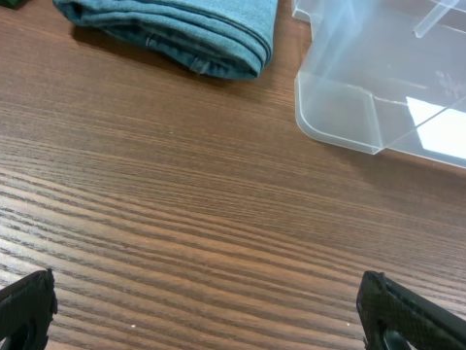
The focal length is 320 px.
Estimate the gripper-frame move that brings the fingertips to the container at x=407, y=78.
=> It's 13 centimeters right, 4 centimeters up and 13 centimeters forward in the gripper's frame.
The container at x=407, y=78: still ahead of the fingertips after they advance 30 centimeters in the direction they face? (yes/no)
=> No
